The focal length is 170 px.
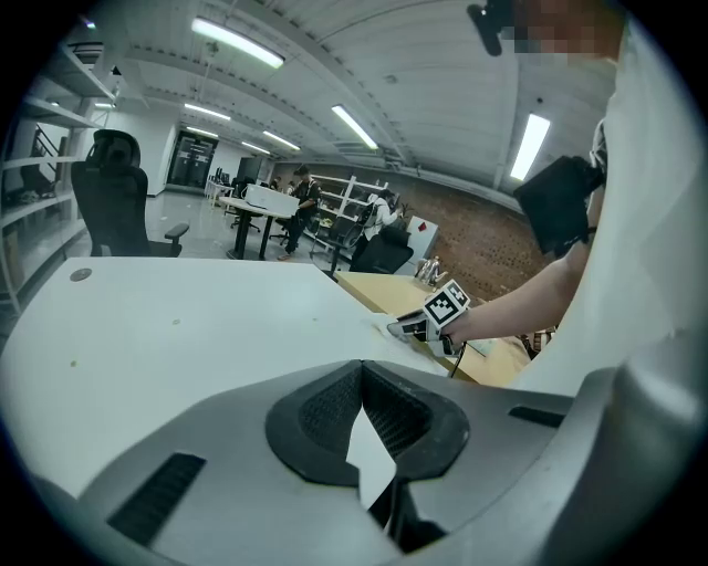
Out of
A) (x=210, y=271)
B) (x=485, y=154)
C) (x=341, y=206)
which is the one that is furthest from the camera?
(x=341, y=206)

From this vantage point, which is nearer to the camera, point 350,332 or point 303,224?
point 350,332

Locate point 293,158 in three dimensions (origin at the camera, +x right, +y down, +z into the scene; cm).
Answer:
(-211.5, -407.9, 466.2)

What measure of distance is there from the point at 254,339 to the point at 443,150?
3759 millimetres

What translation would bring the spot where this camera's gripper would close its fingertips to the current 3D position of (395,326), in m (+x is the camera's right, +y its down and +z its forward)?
(0.088, 0.062, 0.296)

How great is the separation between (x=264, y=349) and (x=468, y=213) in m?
3.956

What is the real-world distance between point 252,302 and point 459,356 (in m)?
0.472

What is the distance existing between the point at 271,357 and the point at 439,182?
13.327ft

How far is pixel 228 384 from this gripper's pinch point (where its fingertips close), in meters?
0.193

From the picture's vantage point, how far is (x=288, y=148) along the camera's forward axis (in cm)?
438.9

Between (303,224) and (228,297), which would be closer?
(228,297)

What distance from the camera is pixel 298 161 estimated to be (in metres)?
4.569

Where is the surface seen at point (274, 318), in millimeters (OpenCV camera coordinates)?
(-162, 76, 306)

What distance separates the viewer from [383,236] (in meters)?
1.695

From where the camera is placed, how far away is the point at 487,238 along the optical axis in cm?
279.8

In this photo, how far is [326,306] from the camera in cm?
42.5

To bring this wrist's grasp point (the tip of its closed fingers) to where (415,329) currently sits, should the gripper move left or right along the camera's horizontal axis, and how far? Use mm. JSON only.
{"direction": "right", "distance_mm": 127}

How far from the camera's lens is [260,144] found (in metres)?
4.169

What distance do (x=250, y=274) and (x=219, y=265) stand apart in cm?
9.0

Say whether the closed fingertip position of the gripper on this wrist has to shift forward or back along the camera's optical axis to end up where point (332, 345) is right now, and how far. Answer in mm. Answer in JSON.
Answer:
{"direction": "forward", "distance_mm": 198}

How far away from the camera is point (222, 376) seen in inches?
6.47

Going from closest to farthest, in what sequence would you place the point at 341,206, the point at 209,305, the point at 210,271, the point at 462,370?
the point at 209,305 → the point at 210,271 → the point at 462,370 → the point at 341,206

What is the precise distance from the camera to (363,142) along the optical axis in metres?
3.218

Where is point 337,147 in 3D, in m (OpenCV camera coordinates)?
(-0.497, -3.451, 3.649)

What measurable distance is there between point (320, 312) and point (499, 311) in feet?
1.253

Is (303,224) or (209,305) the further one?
(303,224)

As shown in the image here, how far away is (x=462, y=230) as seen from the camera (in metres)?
3.036
